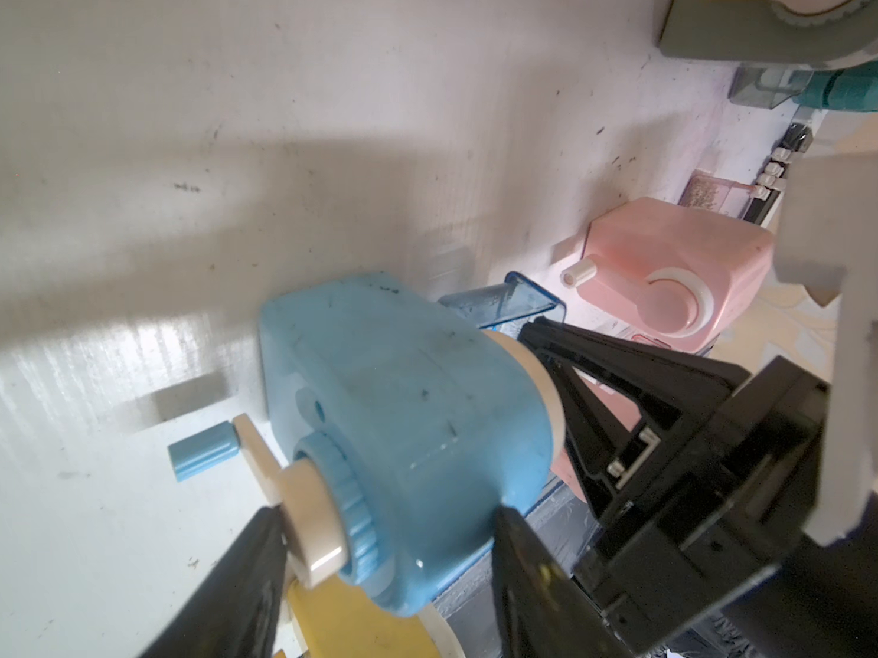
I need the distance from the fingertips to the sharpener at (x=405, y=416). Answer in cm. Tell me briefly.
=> The gap is 2.7 cm.
